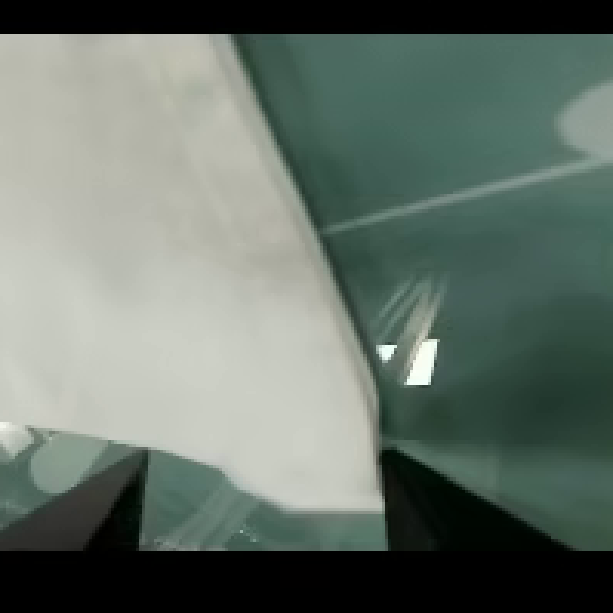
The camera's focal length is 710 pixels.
Could you estimate how far the point at <56, 515> is from the camera?
0.141 m.
From this vantage point, how far off is the point at <146, 164>?
0.167 m.
Who's farther from the camera here, the point at <167, 72> or the point at <90, 226>?
The point at <90, 226>.
